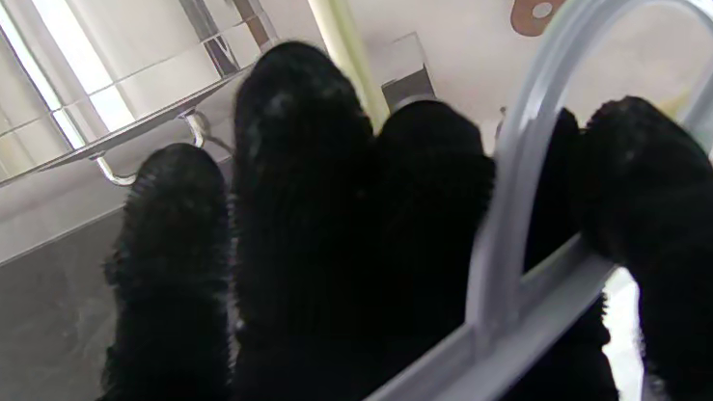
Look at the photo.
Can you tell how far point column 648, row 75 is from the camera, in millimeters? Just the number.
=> 502
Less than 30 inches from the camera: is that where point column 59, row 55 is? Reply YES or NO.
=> YES
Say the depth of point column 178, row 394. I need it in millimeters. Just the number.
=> 99
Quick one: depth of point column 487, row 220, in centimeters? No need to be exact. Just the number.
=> 8
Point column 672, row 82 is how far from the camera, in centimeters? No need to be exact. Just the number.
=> 51
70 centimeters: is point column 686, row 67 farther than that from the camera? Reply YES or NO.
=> NO
